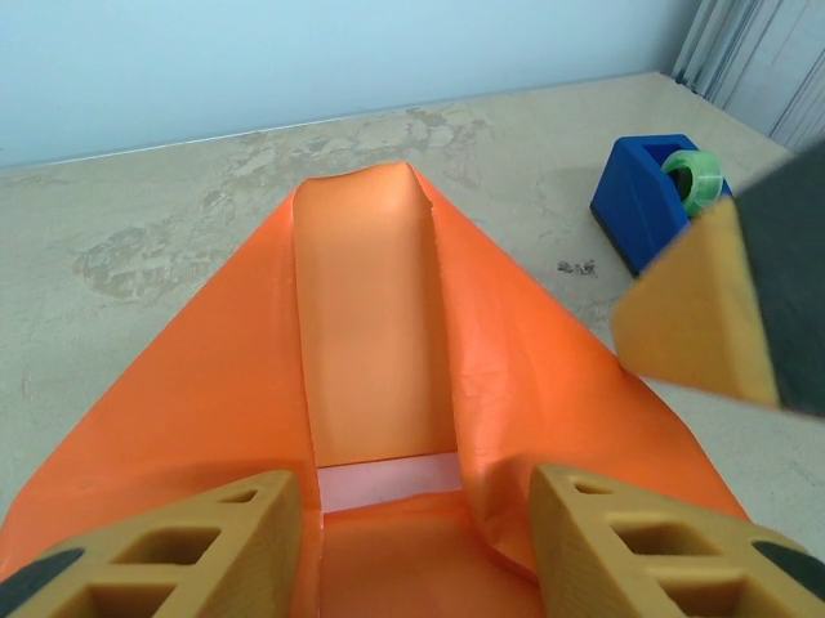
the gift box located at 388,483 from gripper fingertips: 1.3 cm.
